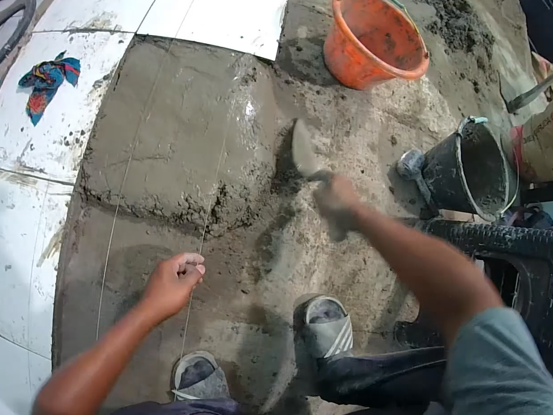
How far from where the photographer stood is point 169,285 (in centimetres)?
37.7

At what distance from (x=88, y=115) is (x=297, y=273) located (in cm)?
57.9

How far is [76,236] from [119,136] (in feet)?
0.779

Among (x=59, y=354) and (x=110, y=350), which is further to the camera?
(x=59, y=354)

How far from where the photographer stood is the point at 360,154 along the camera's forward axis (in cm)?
68.5

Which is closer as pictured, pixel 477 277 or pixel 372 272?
pixel 477 277

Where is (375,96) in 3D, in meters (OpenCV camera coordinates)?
(0.295, -0.321, 0.729)

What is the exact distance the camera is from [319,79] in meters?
0.683

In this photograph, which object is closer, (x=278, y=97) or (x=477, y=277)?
(x=477, y=277)

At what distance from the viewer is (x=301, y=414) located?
0.578 metres

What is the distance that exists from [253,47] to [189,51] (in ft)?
0.501

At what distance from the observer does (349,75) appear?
64.4 cm

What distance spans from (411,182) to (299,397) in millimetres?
660

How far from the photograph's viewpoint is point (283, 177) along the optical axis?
2.047 ft

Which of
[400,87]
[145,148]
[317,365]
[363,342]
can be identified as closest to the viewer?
[145,148]

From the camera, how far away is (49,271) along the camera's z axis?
0.410 meters

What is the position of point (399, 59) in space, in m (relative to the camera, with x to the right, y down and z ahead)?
(0.356, -0.413, 0.642)

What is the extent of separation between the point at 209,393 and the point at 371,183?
2.038 ft

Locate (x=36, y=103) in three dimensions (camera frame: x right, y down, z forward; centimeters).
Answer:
(-53.2, -25.6, 42.0)

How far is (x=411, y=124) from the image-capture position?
758 millimetres

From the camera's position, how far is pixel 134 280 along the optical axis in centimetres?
50.9

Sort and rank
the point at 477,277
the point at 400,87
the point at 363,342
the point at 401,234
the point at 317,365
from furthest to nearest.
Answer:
the point at 400,87
the point at 363,342
the point at 317,365
the point at 401,234
the point at 477,277

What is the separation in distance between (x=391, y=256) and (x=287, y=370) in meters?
0.393
